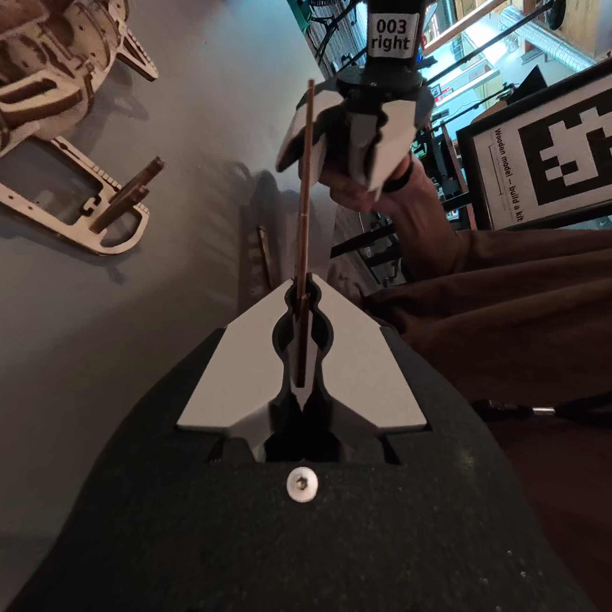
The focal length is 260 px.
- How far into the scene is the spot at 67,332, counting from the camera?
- around 10.1 cm
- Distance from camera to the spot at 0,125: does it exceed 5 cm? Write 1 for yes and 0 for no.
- 1
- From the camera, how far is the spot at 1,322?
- around 8.7 cm
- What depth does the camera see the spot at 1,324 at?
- around 8.7 cm
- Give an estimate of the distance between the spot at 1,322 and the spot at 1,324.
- around 0.1 cm
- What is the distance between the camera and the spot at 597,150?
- around 40.7 cm
